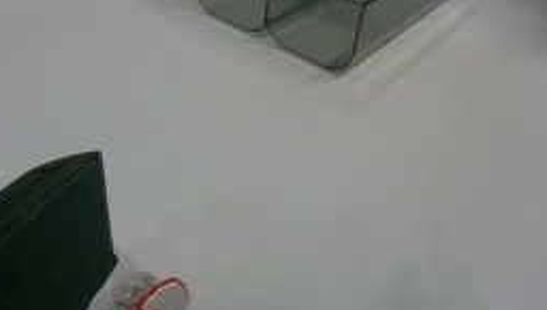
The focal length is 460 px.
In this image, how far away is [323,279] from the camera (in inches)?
6.40

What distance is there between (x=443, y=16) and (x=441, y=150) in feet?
0.519

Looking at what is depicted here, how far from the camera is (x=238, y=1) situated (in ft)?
0.928

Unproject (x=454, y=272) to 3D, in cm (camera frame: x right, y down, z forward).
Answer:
(6.7, 4.3, 16.9)

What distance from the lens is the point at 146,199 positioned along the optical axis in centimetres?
18.4

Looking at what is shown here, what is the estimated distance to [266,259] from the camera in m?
0.167

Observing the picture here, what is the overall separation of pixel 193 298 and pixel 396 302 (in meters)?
0.069

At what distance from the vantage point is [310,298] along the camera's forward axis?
6.16 inches

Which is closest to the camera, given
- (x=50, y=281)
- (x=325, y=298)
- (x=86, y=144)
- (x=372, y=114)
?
(x=50, y=281)

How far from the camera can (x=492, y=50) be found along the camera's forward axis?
302 millimetres

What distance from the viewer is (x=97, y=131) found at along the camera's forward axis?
21.1cm

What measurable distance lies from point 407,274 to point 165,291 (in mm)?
86

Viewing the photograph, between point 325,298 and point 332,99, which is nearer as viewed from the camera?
point 325,298

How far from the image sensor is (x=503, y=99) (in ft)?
0.848

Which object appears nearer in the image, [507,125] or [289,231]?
[289,231]

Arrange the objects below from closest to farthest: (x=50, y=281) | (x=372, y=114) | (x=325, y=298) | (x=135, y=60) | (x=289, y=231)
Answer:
(x=50, y=281)
(x=325, y=298)
(x=289, y=231)
(x=372, y=114)
(x=135, y=60)

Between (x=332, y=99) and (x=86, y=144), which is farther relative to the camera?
(x=332, y=99)

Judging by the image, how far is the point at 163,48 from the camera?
0.271 meters

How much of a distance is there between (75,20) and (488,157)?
0.817ft

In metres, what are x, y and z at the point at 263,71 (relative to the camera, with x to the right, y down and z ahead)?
(-0.005, -0.047, 0.260)

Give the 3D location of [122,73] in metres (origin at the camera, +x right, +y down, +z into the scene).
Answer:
(-0.080, -0.043, 0.248)

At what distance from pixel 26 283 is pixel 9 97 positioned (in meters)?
0.190

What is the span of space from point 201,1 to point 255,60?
0.068m
